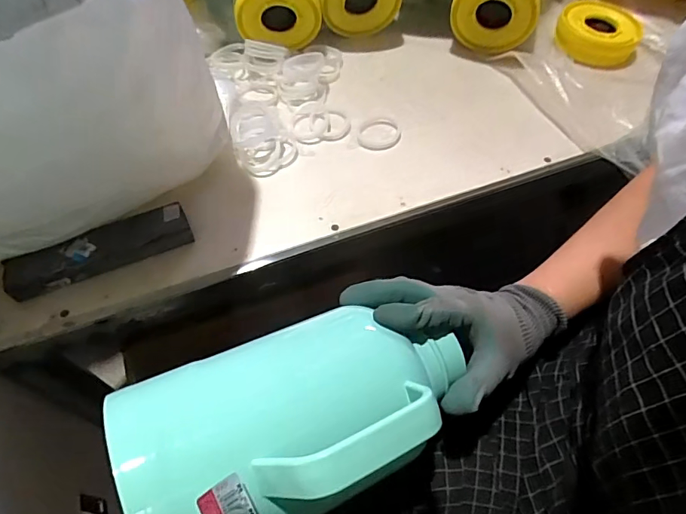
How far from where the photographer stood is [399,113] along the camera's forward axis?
2.435ft

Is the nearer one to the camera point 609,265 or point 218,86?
point 609,265

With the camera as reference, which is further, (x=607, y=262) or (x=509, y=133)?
(x=509, y=133)

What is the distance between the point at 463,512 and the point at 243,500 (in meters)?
0.24

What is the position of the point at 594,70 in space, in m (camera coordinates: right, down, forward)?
(0.440, -0.327, 0.805)

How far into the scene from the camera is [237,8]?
0.80m

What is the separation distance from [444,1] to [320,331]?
2.939 ft

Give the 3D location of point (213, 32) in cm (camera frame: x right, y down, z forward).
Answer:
(-23.8, -41.3, 84.7)

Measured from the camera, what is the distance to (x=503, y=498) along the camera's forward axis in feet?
1.34

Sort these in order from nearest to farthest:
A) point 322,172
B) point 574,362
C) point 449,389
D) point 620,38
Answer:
point 449,389 < point 574,362 < point 322,172 < point 620,38

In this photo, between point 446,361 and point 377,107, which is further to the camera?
point 377,107

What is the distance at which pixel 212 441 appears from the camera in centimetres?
30.4

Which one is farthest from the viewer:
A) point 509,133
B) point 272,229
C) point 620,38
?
point 620,38

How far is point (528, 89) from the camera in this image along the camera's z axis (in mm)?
776

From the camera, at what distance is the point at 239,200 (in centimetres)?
67.4

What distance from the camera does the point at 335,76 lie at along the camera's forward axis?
81.4 centimetres

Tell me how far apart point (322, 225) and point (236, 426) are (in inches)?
12.63

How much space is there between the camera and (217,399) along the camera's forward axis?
32.3 cm

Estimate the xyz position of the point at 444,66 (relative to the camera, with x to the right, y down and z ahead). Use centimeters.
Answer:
(18.0, -33.8, 81.7)

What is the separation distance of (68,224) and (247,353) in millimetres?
285

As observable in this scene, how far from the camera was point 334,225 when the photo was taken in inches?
23.18

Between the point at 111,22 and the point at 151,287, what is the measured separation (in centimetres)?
28.1

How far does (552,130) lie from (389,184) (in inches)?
11.44
